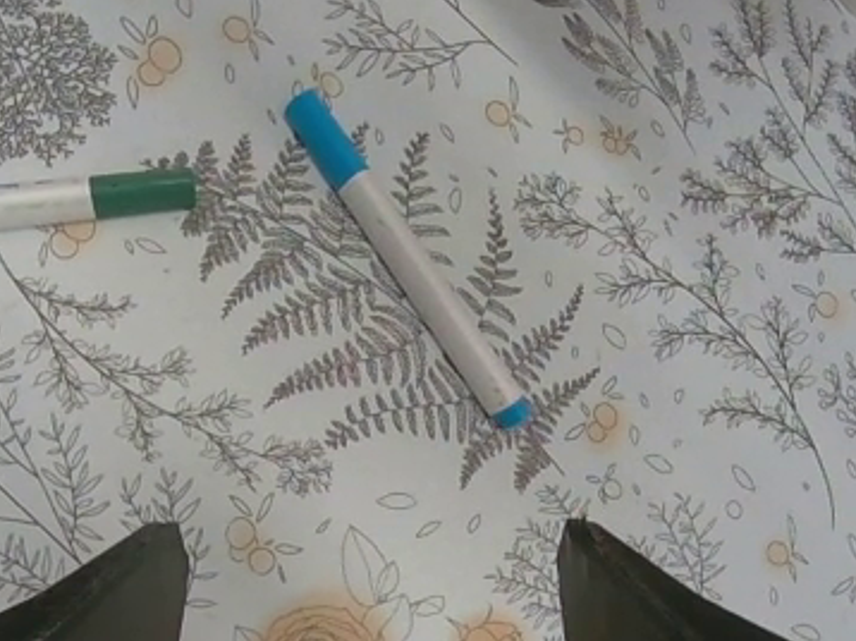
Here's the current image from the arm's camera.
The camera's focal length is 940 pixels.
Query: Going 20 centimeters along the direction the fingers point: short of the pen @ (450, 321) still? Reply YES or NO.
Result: NO
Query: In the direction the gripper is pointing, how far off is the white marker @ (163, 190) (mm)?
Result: 152 millimeters
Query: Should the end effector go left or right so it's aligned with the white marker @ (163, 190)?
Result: left
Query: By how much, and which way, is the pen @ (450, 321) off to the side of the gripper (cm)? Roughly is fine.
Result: right: 2 centimeters
